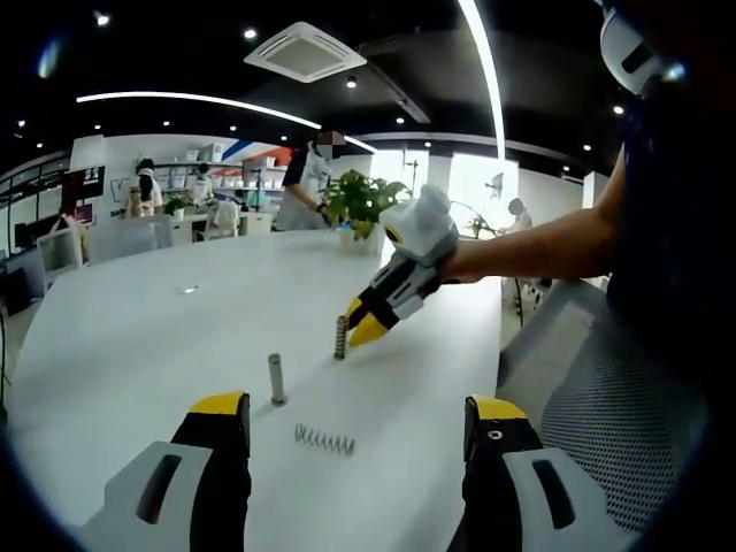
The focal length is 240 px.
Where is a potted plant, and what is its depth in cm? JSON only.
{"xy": [357, 198], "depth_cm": 85.1}
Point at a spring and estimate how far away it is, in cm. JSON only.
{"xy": [334, 443], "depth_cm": 18.0}
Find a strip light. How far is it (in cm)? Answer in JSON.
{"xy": [234, 104], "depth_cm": 276.2}
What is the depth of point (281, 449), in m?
0.164
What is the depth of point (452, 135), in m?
4.233
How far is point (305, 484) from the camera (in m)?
0.135
